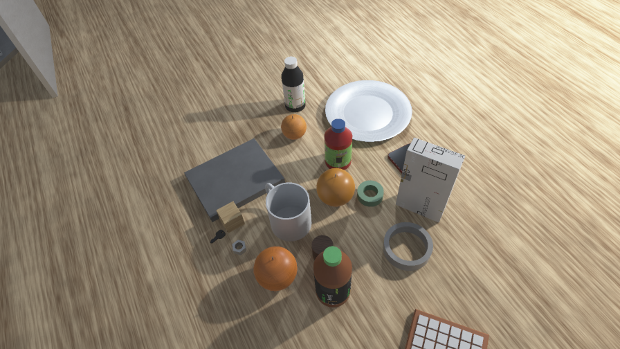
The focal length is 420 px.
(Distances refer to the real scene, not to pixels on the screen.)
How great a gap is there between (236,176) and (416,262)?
1.423ft

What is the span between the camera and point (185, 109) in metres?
1.132

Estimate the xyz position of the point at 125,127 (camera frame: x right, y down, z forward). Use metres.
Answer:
(-0.480, -0.122, 1.103)

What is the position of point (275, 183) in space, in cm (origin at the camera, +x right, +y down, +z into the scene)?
(-7.8, 1.9, 94.9)

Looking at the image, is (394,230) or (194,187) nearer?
(394,230)

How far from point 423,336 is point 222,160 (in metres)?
0.572

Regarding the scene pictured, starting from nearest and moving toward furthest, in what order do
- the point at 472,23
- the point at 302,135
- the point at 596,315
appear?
the point at 596,315
the point at 302,135
the point at 472,23

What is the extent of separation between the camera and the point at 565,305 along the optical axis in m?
0.776

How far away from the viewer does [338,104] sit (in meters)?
1.099

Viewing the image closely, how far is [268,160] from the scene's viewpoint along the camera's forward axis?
0.988m

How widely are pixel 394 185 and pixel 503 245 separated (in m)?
0.253

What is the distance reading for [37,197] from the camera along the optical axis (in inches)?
38.66

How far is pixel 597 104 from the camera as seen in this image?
3.508ft

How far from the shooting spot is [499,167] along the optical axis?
968mm

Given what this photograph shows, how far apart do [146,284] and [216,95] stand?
0.540 m

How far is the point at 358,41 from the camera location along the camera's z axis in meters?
1.268

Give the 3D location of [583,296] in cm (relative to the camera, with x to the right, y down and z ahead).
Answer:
(50.6, 22.5, 78.4)

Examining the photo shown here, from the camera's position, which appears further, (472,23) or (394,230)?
(472,23)

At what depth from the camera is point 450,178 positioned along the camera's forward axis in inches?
30.33

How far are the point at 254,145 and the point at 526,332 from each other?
0.678m

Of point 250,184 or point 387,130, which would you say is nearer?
point 250,184

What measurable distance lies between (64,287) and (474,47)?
1.195 meters

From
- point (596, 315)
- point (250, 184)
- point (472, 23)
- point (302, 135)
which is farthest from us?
point (472, 23)
